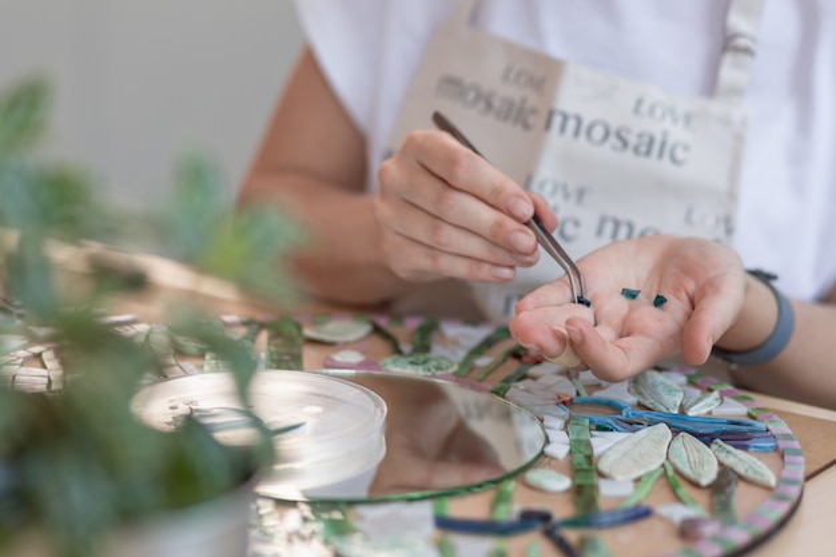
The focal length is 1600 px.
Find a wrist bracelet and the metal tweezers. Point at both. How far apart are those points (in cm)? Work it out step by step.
Wrist bracelet: pixel (773, 338), depth ≈ 90.9 cm
Metal tweezers: pixel (532, 225), depth ≈ 86.3 cm
Gap across the image ≈ 15.4 cm
Depth gap = 90.9 - 86.3 = 4.6 cm
Straight-line distance = sqrt(gap across the image^2 + depth gap^2) = sqrt(15.4^2 + 4.6^2) = 16.1 cm
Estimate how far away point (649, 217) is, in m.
1.00
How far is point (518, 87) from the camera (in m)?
1.04
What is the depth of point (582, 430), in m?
0.75
